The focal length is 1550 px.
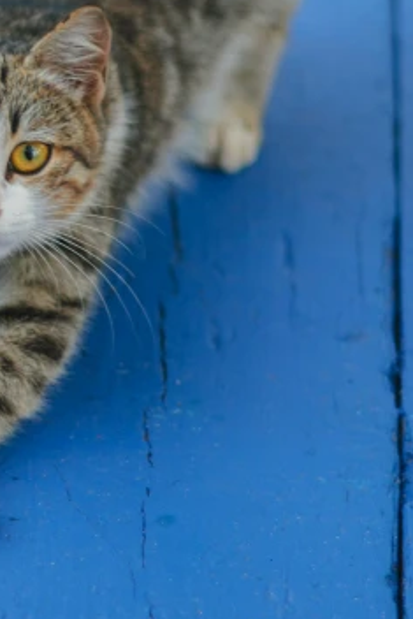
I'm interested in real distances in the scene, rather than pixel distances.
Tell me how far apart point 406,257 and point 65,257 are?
480 mm

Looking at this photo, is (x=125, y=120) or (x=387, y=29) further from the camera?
(x=387, y=29)

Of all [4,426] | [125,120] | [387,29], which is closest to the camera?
[4,426]

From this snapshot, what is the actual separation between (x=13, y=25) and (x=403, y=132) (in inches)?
26.3

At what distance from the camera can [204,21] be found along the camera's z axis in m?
2.51

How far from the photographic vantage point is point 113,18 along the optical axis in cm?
230

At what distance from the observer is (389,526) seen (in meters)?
1.74

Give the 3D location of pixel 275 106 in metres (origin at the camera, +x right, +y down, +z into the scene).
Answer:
(0.12, -0.34, 2.59)

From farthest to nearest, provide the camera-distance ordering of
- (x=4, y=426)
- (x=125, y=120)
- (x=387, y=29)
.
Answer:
(x=387, y=29)
(x=125, y=120)
(x=4, y=426)

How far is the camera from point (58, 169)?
1.99m

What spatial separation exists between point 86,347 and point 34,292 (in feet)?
0.33

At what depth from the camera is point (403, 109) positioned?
2495 millimetres

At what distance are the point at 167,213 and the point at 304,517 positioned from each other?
2.31 ft

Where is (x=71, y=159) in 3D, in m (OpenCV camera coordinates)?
(-0.18, -0.20, 2.02)

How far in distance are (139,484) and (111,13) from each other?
828 mm

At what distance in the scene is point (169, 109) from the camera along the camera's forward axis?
7.89 feet

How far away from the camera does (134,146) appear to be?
2.26 meters

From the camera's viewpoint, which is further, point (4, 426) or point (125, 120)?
point (125, 120)

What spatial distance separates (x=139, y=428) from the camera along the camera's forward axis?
1876 mm

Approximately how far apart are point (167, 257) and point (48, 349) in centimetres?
30

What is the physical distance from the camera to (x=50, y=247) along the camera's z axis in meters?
2.05

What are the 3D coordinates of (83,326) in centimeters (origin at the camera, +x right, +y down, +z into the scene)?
(-16, 2, 205)
